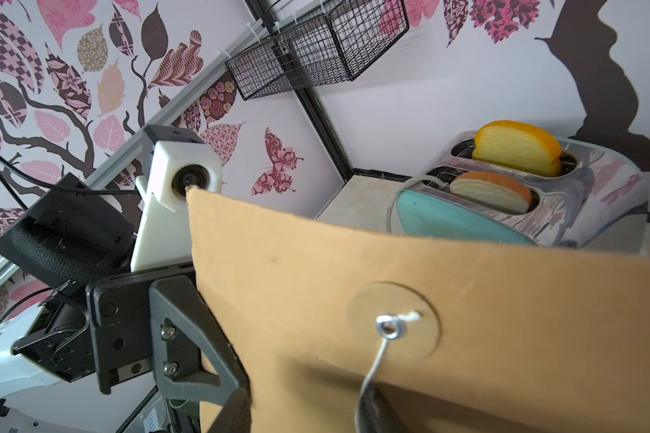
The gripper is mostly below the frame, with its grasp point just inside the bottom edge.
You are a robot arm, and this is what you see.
In camera terms, does the TCP go up or down to point at the round paper disc at (393, 322)?
A: up
B: down
A: up
Would you say the toaster at (528, 218) is left or right of the gripper?
A: right
B: left
A: right
to reach the round paper disc at (393, 322) do the jaws go right?
A: No
B: Yes
B: Yes
